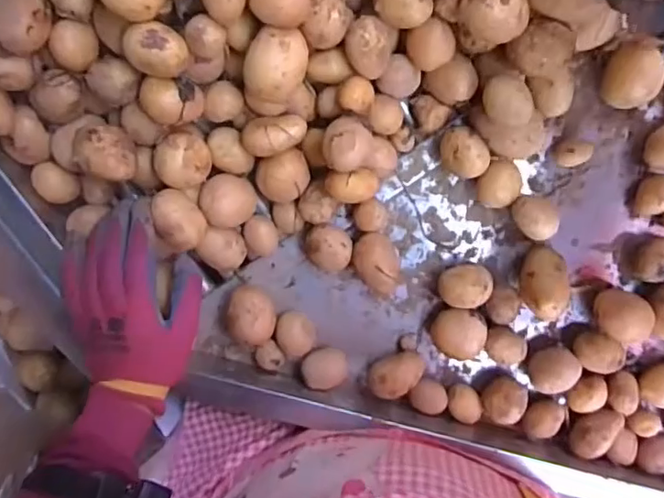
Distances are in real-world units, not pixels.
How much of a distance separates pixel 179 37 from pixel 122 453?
12.58 inches

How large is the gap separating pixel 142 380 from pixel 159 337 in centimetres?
3.7

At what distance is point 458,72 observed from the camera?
1.525 feet

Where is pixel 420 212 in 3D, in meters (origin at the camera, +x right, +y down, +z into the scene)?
(0.081, -0.033, 0.515)

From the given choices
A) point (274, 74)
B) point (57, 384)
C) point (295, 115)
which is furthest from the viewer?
point (57, 384)

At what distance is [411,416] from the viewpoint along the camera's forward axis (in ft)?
1.706

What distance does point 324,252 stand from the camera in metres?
0.482

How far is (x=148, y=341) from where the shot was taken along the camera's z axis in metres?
0.447

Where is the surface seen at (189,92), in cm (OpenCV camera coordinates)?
(-11.0, -12.1, 43.2)

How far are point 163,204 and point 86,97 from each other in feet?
0.359

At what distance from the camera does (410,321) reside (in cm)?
52.7

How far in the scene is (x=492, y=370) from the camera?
53.6 centimetres

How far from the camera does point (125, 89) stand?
0.442 meters

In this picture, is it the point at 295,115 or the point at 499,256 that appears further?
the point at 499,256

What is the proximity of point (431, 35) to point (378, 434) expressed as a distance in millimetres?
330

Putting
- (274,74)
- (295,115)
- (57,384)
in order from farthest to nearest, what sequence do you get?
(57,384) > (295,115) > (274,74)

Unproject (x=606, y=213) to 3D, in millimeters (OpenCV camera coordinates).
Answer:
(247, -32, 511)

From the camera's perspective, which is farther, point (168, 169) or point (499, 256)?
point (499, 256)

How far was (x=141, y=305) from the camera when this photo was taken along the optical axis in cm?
44.1

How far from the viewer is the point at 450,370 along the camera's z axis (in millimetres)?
536

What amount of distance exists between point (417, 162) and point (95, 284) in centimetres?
29.5

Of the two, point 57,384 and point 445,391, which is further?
point 57,384

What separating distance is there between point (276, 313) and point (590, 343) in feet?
0.939
